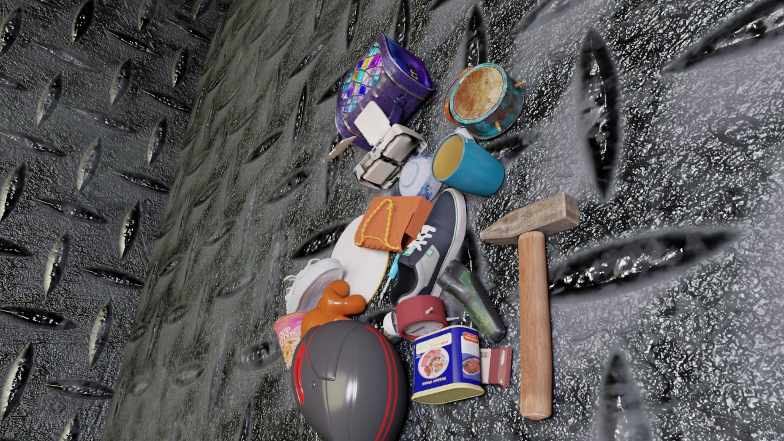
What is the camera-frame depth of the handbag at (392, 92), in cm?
123.4
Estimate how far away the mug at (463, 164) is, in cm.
94.3
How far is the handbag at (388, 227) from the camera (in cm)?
108.4
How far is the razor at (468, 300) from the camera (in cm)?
86.2
